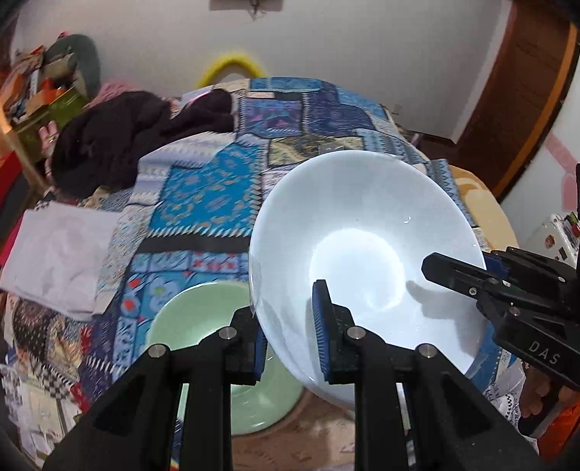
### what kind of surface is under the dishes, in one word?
fabric

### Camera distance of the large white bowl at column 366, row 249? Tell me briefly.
15.6 cm from the camera.

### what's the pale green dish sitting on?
the patterned patchwork cloth

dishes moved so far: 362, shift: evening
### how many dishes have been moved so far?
362 dishes have been moved so far.

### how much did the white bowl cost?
can't tell from the photo

